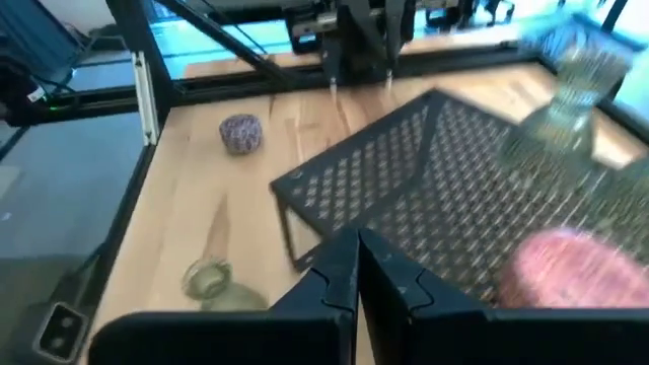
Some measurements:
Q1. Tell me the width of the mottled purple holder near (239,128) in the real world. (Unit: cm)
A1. Somewhere near 6.0cm.

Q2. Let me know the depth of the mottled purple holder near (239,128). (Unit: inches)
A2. Close to 19.3in.

